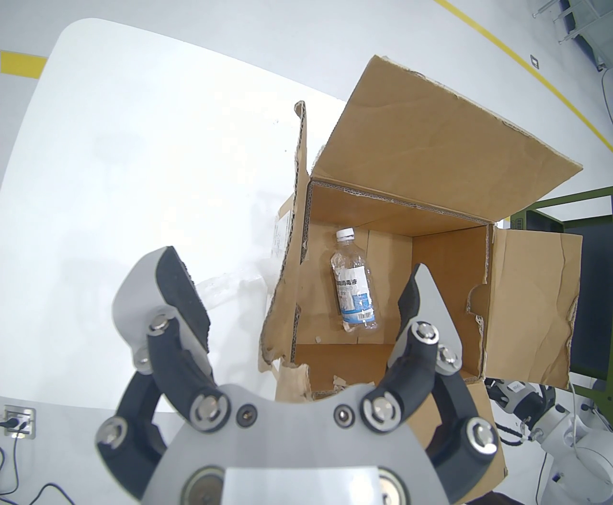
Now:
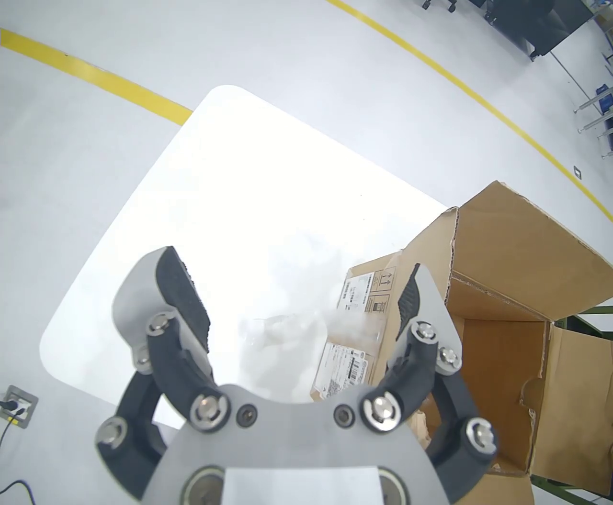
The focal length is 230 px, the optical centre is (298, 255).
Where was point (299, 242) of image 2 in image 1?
[214, 193]
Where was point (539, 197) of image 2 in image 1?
[498, 97]
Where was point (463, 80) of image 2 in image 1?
out of view
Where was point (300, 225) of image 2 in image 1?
[210, 174]
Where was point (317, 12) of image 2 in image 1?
out of view
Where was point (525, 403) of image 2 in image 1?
[472, 310]
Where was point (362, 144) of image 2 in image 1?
[300, 63]
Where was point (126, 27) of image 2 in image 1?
out of view
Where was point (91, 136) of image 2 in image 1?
out of view
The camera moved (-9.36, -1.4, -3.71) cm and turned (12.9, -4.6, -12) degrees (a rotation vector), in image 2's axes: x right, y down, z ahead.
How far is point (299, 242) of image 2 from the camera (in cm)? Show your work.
Same point in image 1: (214, 193)
Lens distortion: small
With the camera's turn undone = (214, 193) rotated by (-12.9, 4.6, 12) degrees = (246, 234)
Disparity in x = 246 - 299 = -53 px
Pixels from centre = 246 - 298 = -52 px
Depth = (focal length × move right - pixels from centre × move ahead) / disparity = (230 × (-9.36) - (-52) × (-3.71)) / (-53) = (-2152.8 - 192.92) / (-53) = -2345.72 / (-53) = 44.3 cm
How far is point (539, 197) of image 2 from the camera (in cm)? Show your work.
Same point in image 1: (498, 97)
Lens distortion: too large to triangulate
Estimated depth ≈ 171.1 cm
